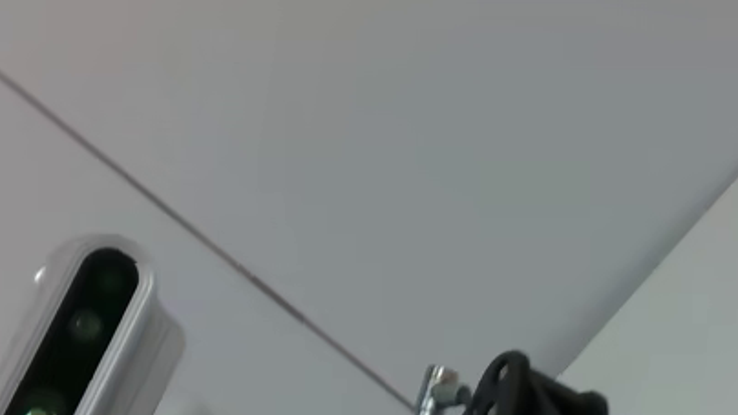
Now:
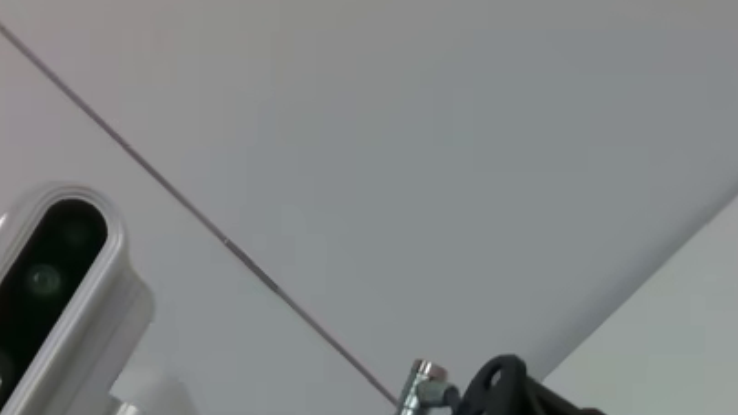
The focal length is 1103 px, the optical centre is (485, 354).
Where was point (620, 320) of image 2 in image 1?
[627, 314]
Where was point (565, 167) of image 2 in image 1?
[562, 170]
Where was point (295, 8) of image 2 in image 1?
[289, 40]
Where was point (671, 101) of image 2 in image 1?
[659, 97]
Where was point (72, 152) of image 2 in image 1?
[88, 197]
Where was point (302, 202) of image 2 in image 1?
[311, 225]
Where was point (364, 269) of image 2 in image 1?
[376, 285]
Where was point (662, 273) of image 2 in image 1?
[664, 264]
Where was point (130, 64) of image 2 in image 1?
[137, 108]
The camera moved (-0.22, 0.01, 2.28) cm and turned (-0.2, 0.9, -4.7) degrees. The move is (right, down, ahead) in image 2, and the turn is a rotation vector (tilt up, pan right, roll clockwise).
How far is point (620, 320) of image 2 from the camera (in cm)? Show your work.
In image 1: (627, 314)
Lens distortion: small
Without the rotation = (627, 314) rotated by (0.2, -0.9, 4.7) degrees = (612, 321)
Shift in x = 612 - 620 = -8 px, too small to triangulate
Depth ~ 73.4 cm
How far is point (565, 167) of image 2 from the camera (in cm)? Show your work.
In image 1: (562, 170)
Lens distortion: small
Without the rotation = (562, 170) rotated by (0.2, -0.9, 4.7) degrees = (560, 172)
Shift in x = 560 - 565 = -5 px, too small to triangulate
Depth ~ 72.9 cm
